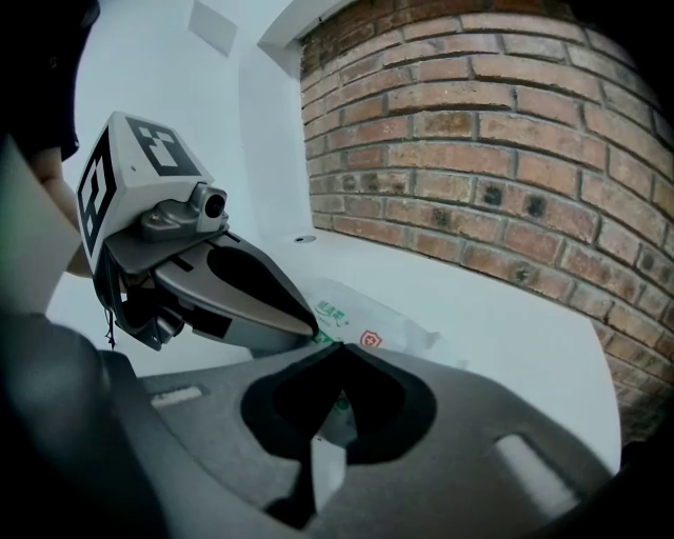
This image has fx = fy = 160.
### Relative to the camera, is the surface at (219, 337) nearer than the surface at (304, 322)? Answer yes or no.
Yes

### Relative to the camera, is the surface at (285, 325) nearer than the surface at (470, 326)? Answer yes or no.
Yes

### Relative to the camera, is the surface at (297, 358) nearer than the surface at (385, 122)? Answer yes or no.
Yes

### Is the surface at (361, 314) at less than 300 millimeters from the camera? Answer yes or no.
Yes

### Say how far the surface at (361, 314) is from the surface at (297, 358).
Around 72 millimeters

